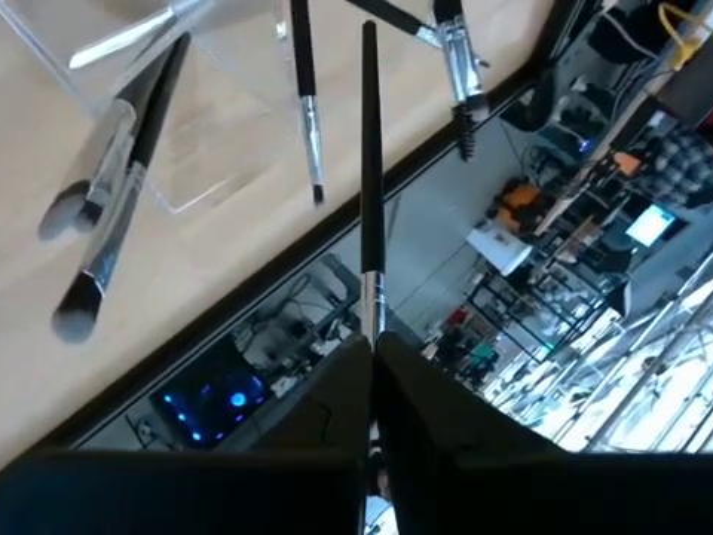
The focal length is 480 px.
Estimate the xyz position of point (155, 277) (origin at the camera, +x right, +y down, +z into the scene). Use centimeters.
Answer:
(-13.2, 0.6, 30.5)

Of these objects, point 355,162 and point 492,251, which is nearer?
point 355,162

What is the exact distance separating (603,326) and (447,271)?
1308 mm

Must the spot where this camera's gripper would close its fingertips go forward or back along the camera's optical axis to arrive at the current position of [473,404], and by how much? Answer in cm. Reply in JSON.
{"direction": "back", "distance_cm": 3.7}

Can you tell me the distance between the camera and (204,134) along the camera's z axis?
0.813 feet

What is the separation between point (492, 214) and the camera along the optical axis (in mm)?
4036

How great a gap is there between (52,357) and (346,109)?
0.822ft

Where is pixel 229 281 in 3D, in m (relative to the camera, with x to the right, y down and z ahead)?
(-0.103, 0.011, 0.383)

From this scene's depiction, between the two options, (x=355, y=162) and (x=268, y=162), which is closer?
(x=268, y=162)

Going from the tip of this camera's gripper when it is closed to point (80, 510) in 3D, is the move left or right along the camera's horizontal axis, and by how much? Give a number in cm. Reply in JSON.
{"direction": "left", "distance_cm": 2.3}

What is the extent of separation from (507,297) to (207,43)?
4184 mm

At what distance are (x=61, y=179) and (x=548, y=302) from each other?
4.256 m

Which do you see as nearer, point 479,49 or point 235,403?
point 479,49

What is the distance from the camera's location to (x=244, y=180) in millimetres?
301

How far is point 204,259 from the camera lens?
332 millimetres

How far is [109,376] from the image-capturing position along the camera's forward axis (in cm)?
35.2

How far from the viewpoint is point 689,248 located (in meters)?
3.916

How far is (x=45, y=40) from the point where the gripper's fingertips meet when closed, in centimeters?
15.6

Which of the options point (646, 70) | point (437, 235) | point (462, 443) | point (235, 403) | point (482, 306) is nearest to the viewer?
point (462, 443)

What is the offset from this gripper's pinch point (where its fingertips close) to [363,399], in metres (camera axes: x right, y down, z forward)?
(-0.001, 0.001, -0.037)

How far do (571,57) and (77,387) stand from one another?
0.575 meters

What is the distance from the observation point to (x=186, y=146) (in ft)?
0.800

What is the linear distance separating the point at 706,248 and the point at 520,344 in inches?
61.02

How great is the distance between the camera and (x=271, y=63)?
0.247 meters

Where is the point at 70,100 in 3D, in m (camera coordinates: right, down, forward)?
(-0.113, -0.066, 0.181)

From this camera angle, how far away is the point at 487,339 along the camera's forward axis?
4189mm

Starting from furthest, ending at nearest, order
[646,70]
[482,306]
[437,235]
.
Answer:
1. [482,306]
2. [437,235]
3. [646,70]
